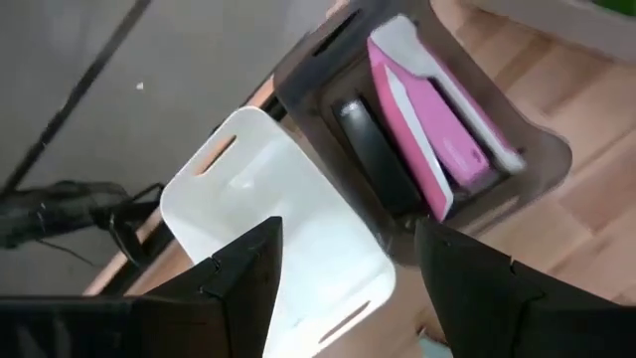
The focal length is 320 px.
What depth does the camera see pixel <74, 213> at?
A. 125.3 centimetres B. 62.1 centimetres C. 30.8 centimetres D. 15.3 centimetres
A.
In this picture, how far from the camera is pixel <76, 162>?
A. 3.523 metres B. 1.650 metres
B.
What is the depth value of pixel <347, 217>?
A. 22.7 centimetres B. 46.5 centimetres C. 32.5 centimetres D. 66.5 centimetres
C.
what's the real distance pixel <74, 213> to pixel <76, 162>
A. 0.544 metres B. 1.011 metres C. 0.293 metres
A.
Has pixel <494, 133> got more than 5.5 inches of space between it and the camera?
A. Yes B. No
A.
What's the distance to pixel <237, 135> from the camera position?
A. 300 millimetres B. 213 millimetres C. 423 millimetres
A.
